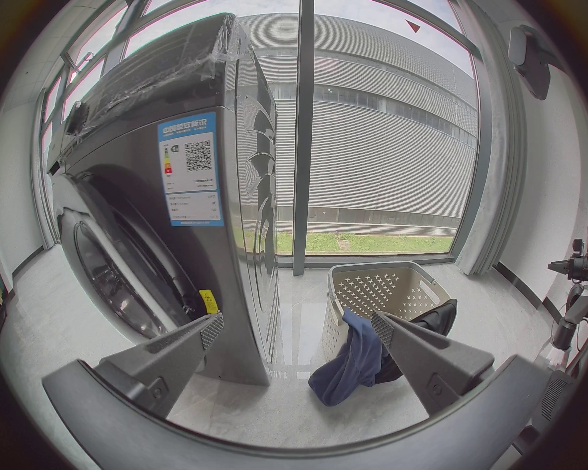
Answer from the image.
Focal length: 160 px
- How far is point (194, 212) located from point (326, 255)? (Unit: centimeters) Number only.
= 104.4
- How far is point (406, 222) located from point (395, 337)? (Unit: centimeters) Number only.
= 124.2
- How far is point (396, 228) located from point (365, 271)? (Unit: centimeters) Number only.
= 74.2
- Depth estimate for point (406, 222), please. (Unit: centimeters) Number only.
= 102.5
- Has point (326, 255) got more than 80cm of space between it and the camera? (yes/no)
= Yes.
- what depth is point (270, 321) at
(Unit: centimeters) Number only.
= 41.2
